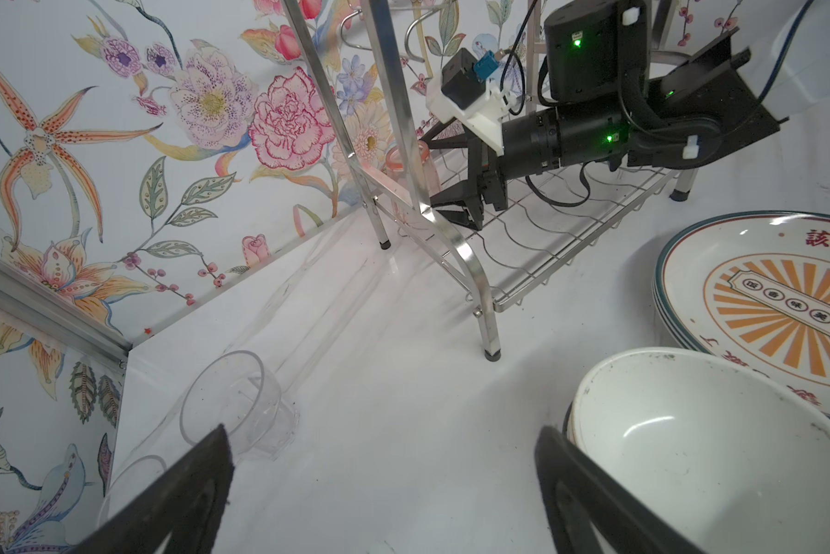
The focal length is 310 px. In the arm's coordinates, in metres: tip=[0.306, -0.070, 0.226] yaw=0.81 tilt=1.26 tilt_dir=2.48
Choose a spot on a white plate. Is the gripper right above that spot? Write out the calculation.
White plate: pixel (743, 270)
Going straight down, the gripper lands at: (464, 540)
Error right in the image ≈ 0.297 m
Error up in the image ≈ 0.171 m
Image right, in the arm's axes = (cos(yaw), sin(yaw)) = (cos(0.81), sin(0.81)) = (0.689, 0.724)
Image up, in the arm's axes = (-sin(yaw), cos(yaw)) = (-0.724, 0.689)
Move = error right × image right + error up × image up = 0.297 × (0.689, 0.724) + 0.171 × (-0.724, 0.689) = (0.081, 0.333) m
Target = tip + move = (0.306, -0.070) + (0.081, 0.333) = (0.387, 0.263) m
Distance to move = √(0.081² + 0.333²) = 0.343 m
Lined up (within 0.02 m)? 0.343 ≥ 0.02, so no
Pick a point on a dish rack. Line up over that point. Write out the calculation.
Dish rack: pixel (500, 260)
Going straight down, the gripper lands at: (464, 540)
Error right in the image ≈ 0.098 m
Error up in the image ≈ 0.261 m
Image right, in the arm's axes = (cos(yaw), sin(yaw)) = (cos(0.81), sin(0.81)) = (0.689, 0.724)
Image up, in the arm's axes = (-sin(yaw), cos(yaw)) = (-0.724, 0.689)
Move = error right × image right + error up × image up = 0.098 × (0.689, 0.724) + 0.261 × (-0.724, 0.689) = (-0.121, 0.251) m
Target = tip + move = (0.306, -0.070) + (-0.121, 0.251) = (0.185, 0.181) m
Distance to move = √((-0.121)² + 0.251²) = 0.279 m
Already lined up (within 0.02 m)? 0.279 ≥ 0.02, so no
